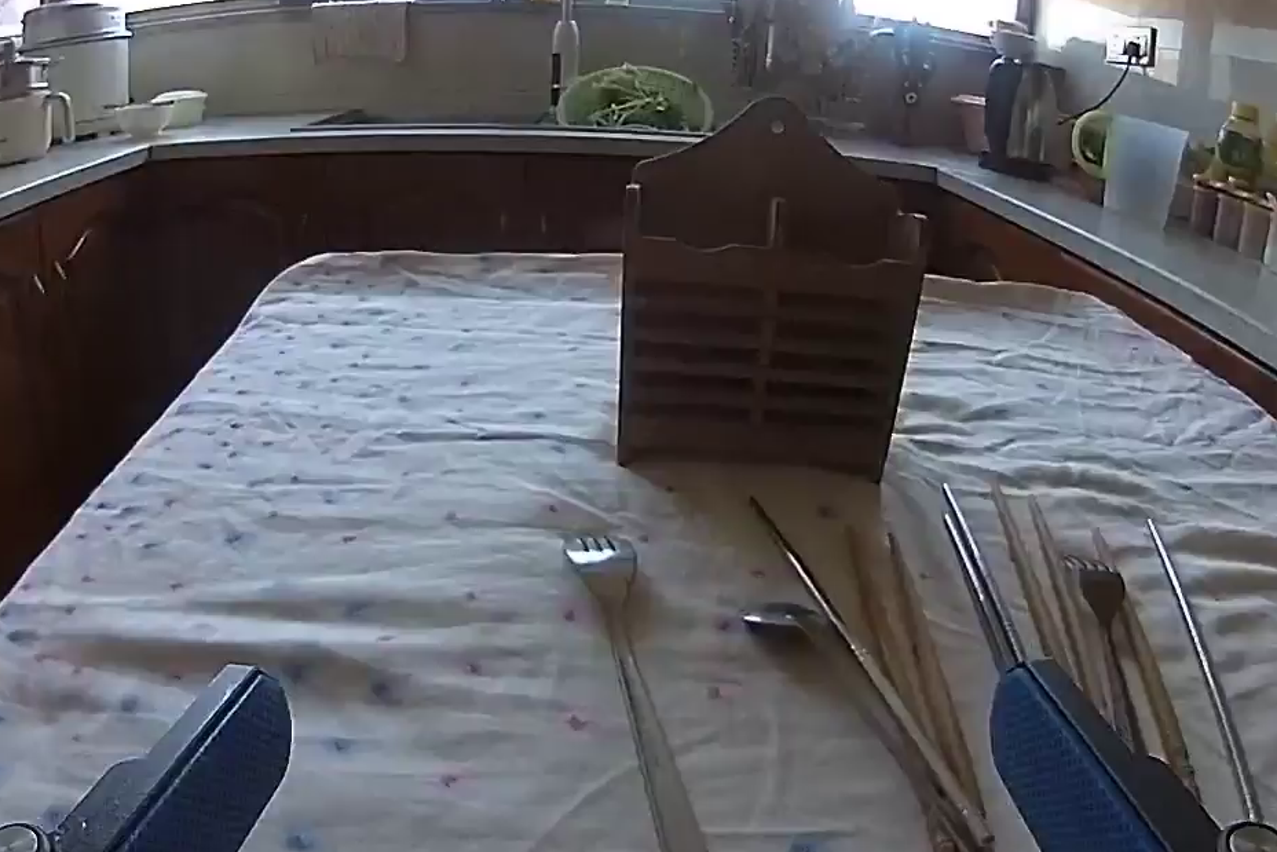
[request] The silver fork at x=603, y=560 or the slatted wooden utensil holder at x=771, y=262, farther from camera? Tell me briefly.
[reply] It would be the slatted wooden utensil holder.
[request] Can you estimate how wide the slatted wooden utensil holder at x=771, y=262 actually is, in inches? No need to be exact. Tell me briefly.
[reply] Around 6 inches, I'd say.
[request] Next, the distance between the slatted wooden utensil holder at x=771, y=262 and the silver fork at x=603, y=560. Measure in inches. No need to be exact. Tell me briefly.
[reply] Estimated: 6 inches.
